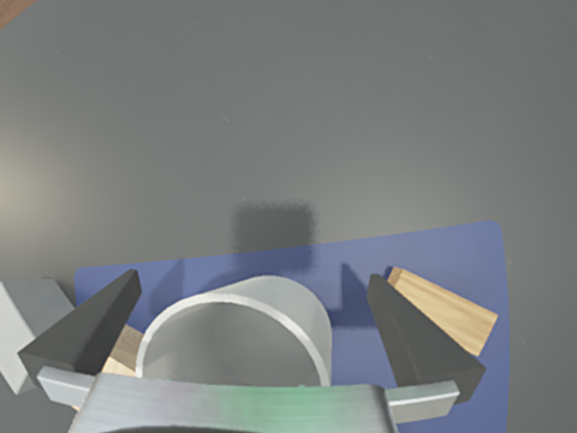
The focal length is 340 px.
[request] For the log: distance between the cube at (21, 324) and pixel (16, 124)?
[reply] Roughly 22.0 cm.
[request] pixel (125, 72) or the block at (446, 309) nearer to camera
[reply] The block at (446, 309).
[request] The cube at (21, 324) — depth?
[reply] Roughly 17.7 cm.
[request] Camera distance of the mug at (242, 337)?
[reply] Roughly 21.6 cm.
[request] Is the camera more than 10 cm away from pixel (155, 188)?
[reply] Yes.
[request] Could you estimate how far pixel (16, 124) is from the camera?
[reply] Roughly 27.1 cm.
[request] distance camera pixel (269, 230)
[reply] Roughly 22.6 cm.
[request] I wonder if pixel (194, 58) is further away from the camera than pixel (457, 185).
[reply] Yes.
